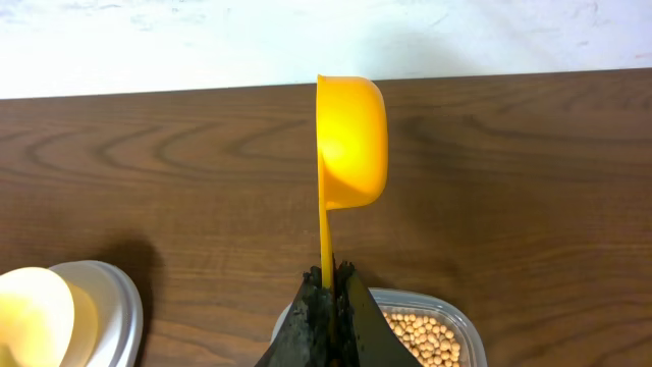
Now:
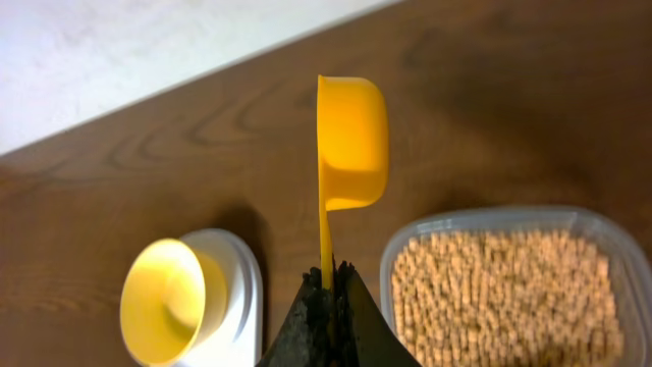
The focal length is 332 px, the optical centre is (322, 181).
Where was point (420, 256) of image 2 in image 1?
hidden
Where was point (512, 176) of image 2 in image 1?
[401, 260]
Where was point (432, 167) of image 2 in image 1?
[337, 238]
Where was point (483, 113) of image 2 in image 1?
[387, 199]
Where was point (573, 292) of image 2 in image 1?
out of view
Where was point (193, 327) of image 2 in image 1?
out of view
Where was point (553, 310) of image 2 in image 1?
out of view
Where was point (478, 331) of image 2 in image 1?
out of view
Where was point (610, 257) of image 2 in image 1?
[461, 346]
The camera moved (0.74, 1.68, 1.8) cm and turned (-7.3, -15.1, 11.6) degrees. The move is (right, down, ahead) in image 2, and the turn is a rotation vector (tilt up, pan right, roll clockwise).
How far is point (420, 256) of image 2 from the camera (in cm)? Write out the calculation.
In image 1: hidden, so can't triangulate
Depth by eye ≈ 24.9 cm
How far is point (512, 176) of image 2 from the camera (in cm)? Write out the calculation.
In image 1: (401, 260)
Lens distortion: small
Without the rotation = (401, 260) rotated by (7.3, 15.1, -11.6) degrees = (511, 194)
Parallax in y = 194 - 176 = 18 px
Pixels from centre = 194 - 181 = 13 px
Depth = (focal length × move down - pixels from centre × move ahead) / parallax = (332 × 1.68 - 13 × 1.8) / 18 = (557.76 - 23.4) / 18 = 534.36 / 18 = 29.7 cm
